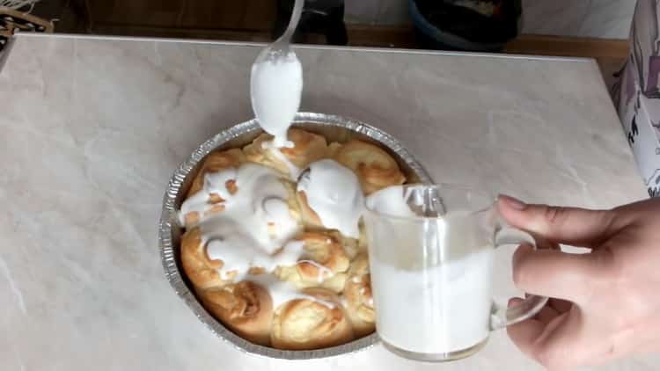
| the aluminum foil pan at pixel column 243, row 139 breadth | 205 millimetres |
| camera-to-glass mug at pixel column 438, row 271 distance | 651 millimetres |
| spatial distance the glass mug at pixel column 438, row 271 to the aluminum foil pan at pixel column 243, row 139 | 267 millimetres |
